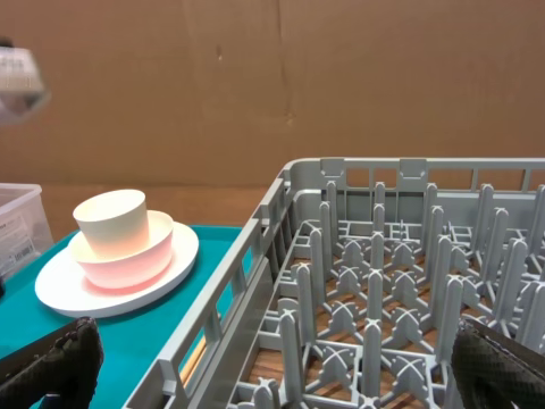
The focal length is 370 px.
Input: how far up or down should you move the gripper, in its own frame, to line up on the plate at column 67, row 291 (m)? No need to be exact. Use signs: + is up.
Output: -0.18
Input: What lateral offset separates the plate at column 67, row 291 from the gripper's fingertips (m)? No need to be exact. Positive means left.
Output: 0.23
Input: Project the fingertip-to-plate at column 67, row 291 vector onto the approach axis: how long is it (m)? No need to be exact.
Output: 0.25
